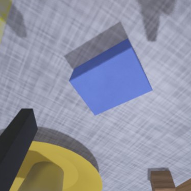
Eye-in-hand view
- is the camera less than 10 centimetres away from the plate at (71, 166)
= Nope
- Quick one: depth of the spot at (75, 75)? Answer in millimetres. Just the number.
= 154
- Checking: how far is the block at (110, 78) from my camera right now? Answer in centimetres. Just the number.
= 14.6
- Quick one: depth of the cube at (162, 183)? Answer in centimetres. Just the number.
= 23.9
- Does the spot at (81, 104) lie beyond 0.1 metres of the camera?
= Yep
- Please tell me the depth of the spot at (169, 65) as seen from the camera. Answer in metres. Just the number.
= 0.167
